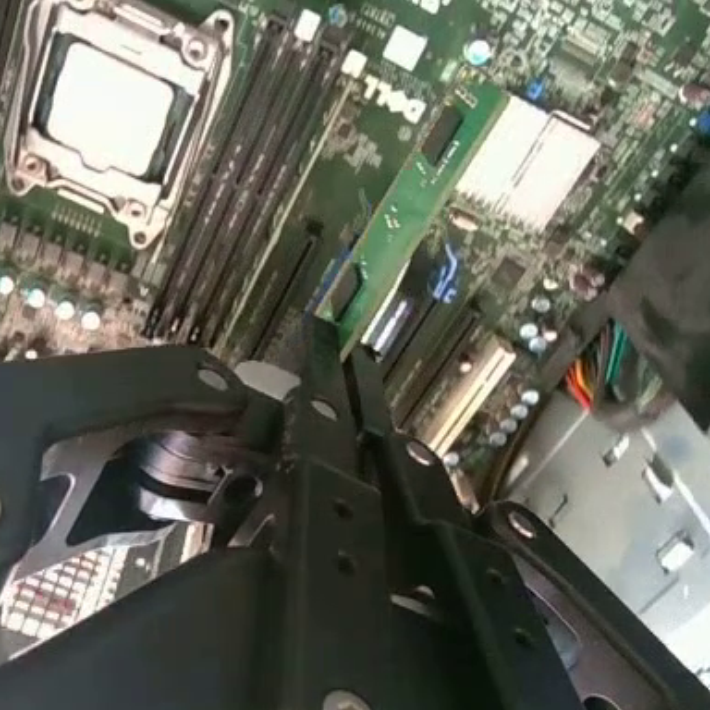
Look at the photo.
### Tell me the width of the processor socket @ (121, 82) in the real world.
77mm

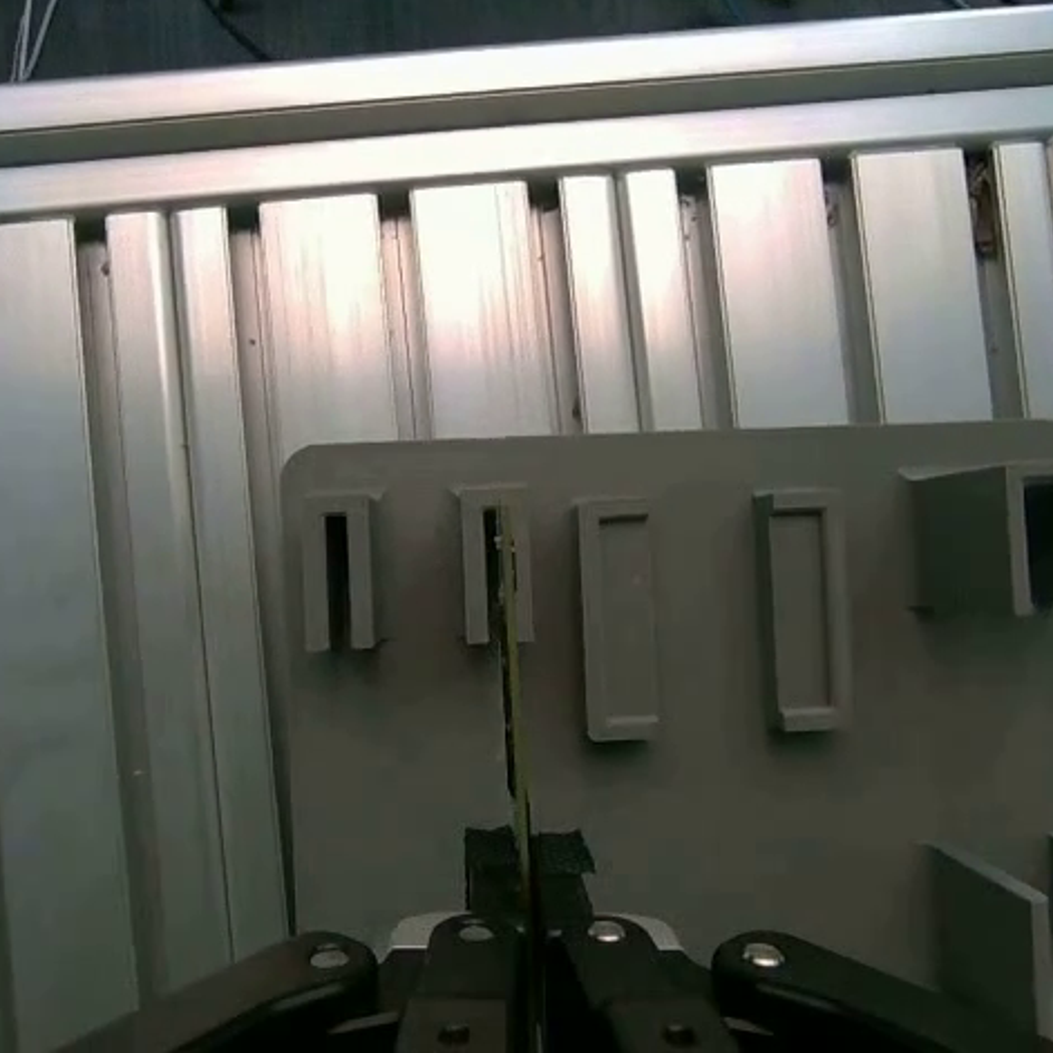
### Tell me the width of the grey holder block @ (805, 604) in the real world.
20mm

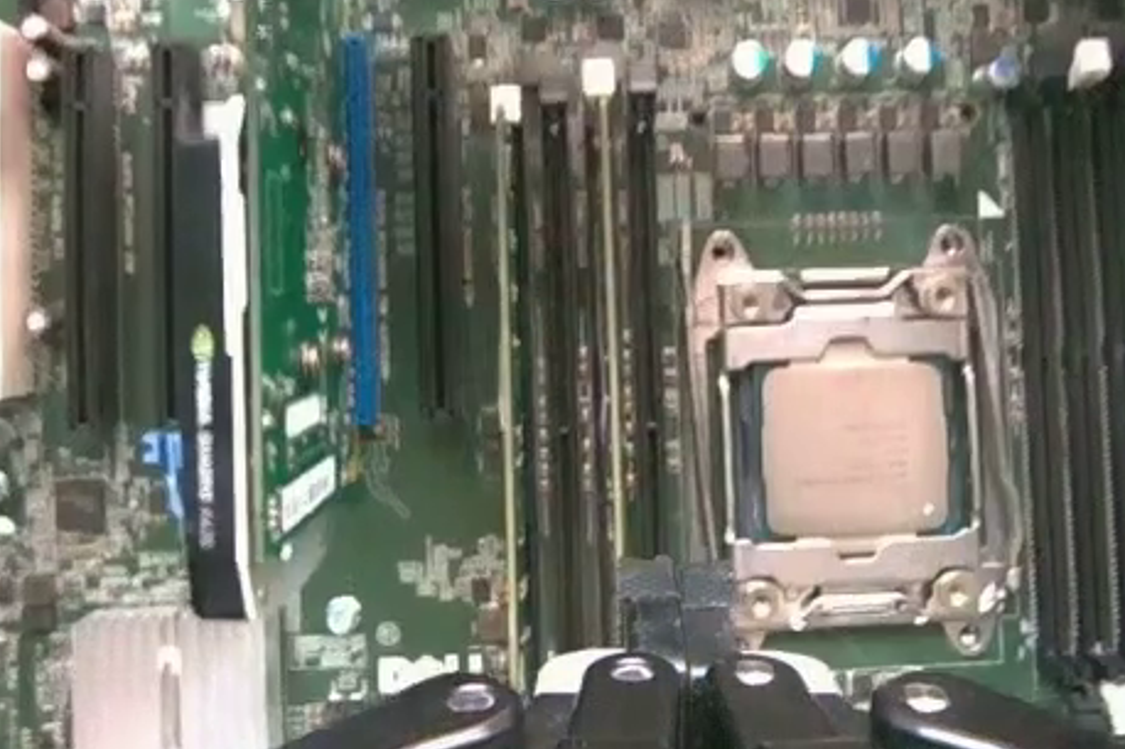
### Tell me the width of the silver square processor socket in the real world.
43mm

